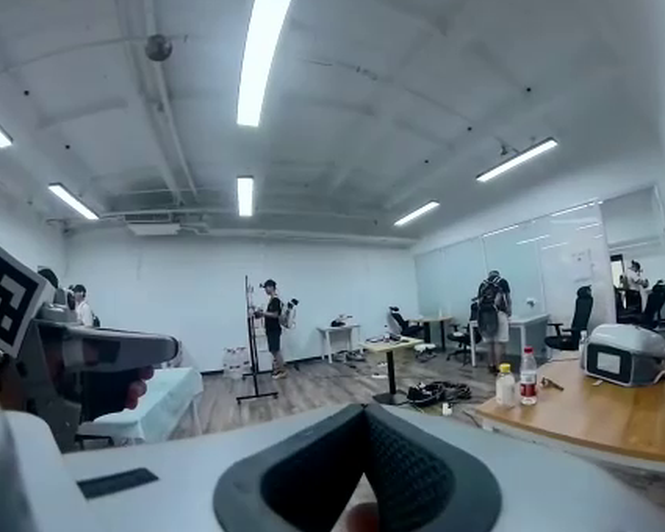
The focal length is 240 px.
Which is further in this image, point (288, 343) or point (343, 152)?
point (288, 343)

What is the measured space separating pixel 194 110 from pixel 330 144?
201.1cm

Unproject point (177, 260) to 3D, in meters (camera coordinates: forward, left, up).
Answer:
(4.696, 3.280, 0.163)

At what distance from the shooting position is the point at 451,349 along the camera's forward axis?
443.6 centimetres

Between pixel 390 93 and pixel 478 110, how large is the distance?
51.79 inches

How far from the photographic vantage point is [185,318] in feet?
14.777

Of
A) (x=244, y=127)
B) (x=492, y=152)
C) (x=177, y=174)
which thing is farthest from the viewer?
(x=177, y=174)

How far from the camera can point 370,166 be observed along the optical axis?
4.327m

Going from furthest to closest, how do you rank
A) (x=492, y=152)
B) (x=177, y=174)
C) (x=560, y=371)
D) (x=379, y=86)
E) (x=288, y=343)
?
1. (x=288, y=343)
2. (x=177, y=174)
3. (x=492, y=152)
4. (x=379, y=86)
5. (x=560, y=371)

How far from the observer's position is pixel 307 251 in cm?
553.7

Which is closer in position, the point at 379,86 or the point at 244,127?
the point at 379,86

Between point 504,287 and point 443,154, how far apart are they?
2537mm

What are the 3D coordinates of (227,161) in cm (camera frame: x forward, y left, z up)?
(373.3, 175.3, 172.5)

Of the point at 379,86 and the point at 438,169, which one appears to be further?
the point at 438,169

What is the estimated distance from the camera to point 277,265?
5266 millimetres

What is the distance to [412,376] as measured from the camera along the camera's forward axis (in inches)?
130.33

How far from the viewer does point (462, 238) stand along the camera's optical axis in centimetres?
465.6

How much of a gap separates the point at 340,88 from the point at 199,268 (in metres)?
4.215

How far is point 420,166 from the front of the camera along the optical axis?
14.119 ft

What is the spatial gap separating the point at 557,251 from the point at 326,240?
472.9 cm

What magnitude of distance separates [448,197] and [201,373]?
6.581 metres

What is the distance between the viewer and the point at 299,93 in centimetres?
261.4

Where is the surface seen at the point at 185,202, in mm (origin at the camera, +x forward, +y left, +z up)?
(4363, 2897, 1267)
